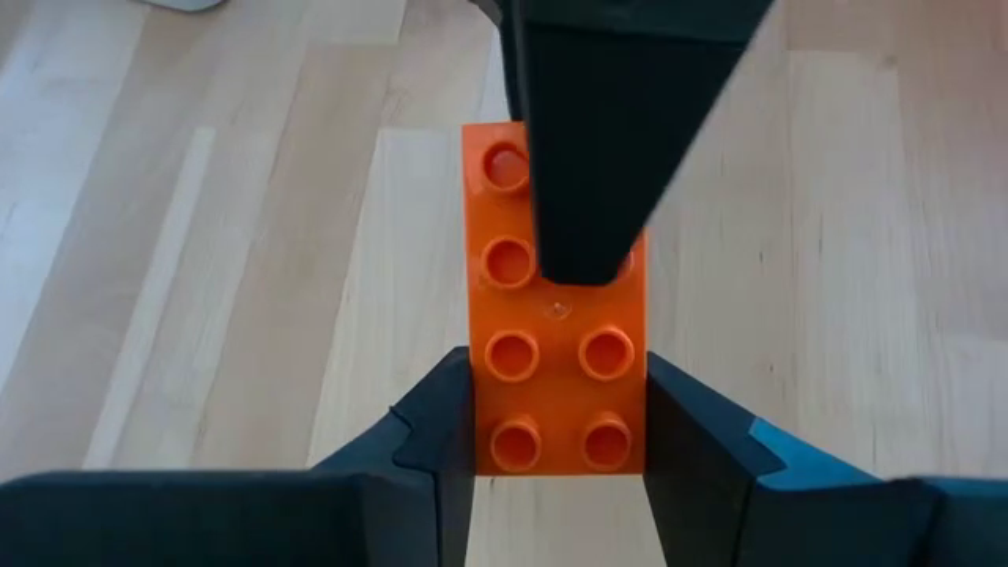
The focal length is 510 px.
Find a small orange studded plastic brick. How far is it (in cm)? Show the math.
Position in the image: (558, 352)
Opposite edges: (470, 302), (643, 295)
Size in the image = sqrt((643 - 470)^2 + (302 - 295)^2) = 173 px
True size ≈ 3.0 cm
Distance from the camera = focal length * true size / size in the image = 510 * 3.0 / 173 = 8.8 cm
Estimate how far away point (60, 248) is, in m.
0.241
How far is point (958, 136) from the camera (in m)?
0.222
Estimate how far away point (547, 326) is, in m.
0.089
